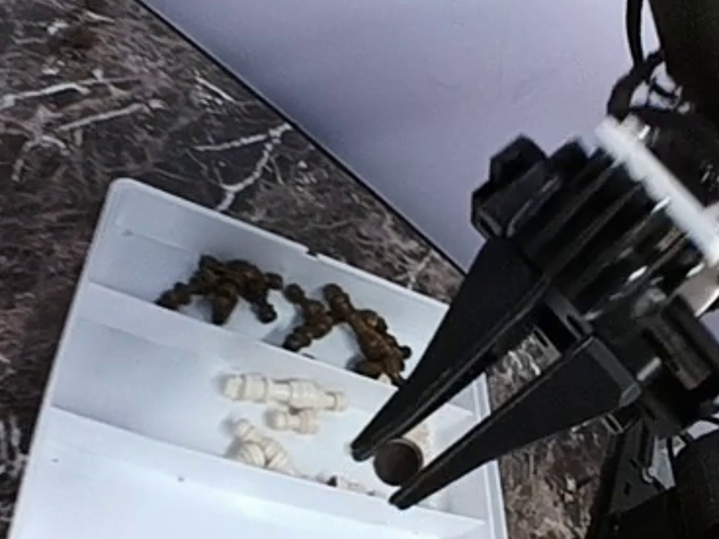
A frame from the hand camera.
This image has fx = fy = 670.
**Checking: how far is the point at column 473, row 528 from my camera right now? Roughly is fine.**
about 387 millimeters

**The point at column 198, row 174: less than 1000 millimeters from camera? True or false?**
true

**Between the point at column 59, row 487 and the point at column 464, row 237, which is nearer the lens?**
the point at column 59, row 487

